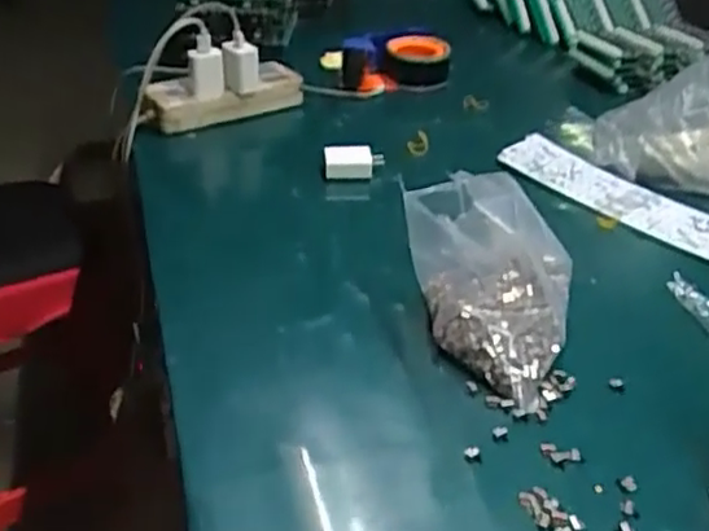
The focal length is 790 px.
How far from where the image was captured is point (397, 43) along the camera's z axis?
1145 millimetres

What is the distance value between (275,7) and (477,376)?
0.74m

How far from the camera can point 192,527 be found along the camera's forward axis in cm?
42.9

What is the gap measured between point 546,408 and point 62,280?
806 millimetres

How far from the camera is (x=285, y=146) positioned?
3.112ft

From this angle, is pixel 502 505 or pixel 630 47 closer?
pixel 502 505

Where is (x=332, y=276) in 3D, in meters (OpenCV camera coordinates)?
(-0.019, 0.010, 0.674)

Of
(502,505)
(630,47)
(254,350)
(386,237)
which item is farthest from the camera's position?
(630,47)

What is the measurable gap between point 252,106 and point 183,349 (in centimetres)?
48.8

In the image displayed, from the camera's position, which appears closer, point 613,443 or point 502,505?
point 502,505

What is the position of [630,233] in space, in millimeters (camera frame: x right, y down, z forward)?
(262, -30, 757)

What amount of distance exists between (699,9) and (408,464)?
1.19m

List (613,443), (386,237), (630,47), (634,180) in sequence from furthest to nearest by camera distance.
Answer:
(630,47), (634,180), (386,237), (613,443)

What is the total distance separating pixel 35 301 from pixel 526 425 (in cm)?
81.5

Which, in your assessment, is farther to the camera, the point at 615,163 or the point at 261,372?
the point at 615,163

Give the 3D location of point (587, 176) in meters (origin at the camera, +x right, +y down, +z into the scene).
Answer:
(0.249, -0.095, 0.851)

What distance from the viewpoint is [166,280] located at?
27.12 inches

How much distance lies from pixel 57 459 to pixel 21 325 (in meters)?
0.55

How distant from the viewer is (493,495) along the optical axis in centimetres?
47.3

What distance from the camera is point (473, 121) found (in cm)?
104.2

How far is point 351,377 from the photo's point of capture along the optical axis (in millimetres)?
566

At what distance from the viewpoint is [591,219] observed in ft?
2.56

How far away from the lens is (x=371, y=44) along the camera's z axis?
109.0 cm
